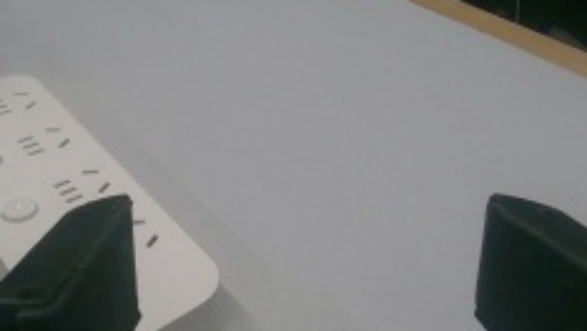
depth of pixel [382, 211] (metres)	0.303
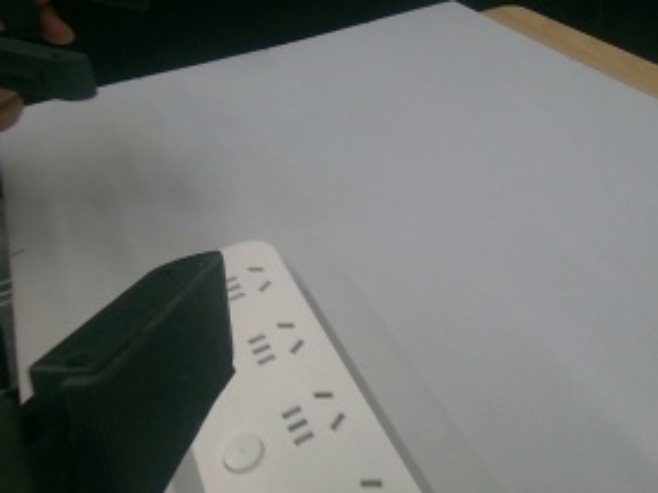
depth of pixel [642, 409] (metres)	0.223
